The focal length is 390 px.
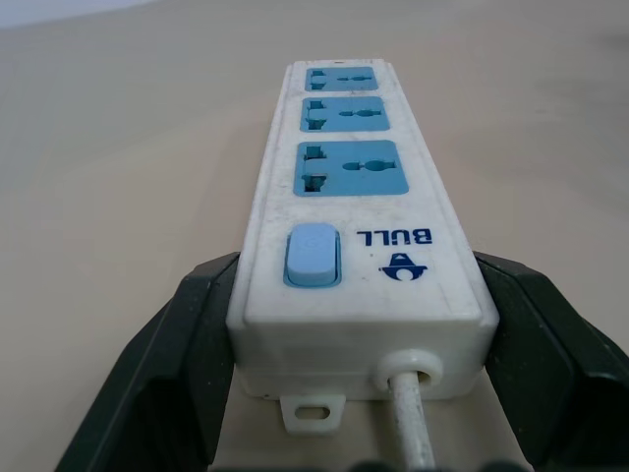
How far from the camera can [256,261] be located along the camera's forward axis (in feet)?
0.29

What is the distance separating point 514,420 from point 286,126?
11.5cm

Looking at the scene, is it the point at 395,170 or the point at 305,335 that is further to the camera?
the point at 395,170

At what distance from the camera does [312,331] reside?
76mm

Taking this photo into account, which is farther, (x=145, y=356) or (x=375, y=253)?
(x=375, y=253)

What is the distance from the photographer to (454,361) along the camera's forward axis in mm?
82

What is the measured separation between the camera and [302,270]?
80 mm

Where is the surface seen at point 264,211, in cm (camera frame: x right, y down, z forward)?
(-1.3, -0.7, 10.2)

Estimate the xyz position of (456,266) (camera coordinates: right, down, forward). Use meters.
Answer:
(0.031, 0.006, 0.083)

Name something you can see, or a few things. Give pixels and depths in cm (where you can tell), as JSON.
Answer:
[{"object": "pale blue rocker switch", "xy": [314, 253], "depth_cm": 8.4}, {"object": "thin white cord", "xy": [413, 433]}]

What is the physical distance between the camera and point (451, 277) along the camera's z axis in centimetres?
8.1

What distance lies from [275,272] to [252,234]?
16 millimetres

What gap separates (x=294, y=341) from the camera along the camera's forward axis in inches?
3.05

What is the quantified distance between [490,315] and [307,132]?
90mm

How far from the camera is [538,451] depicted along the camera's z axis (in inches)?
2.63

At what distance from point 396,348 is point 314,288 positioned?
0.82 inches

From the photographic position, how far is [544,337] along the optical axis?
0.209 feet

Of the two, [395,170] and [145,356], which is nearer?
[145,356]
